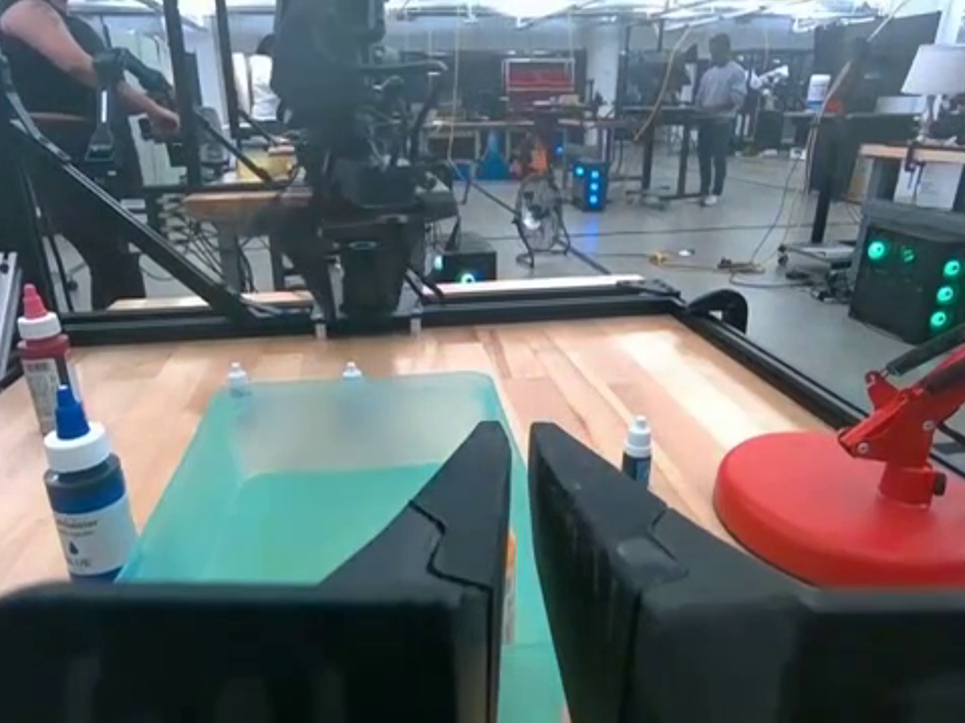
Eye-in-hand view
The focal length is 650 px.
Sorting detections by x descending, would the red lamp come after or before an object sitting exactly at the image centre? Answer in JSON.

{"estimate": "before"}

If the picture were flipped upside down, would the red lamp be below the red-capped bottle seen at (43,341)? Answer in JSON.

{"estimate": "no"}

Consider two statements: the tall blue bottle seen at (83,478) is to the right of the red lamp, and the tall blue bottle seen at (83,478) is to the left of the red lamp. Which statement fails, the first claim or the second claim? Answer in JSON.

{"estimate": "the first claim"}

Once the picture is rotated 180 degrees, which would have the smaller top-origin y pixel value, the red-capped bottle seen at (43,341) or the red lamp? Answer in JSON.

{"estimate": "the red lamp"}

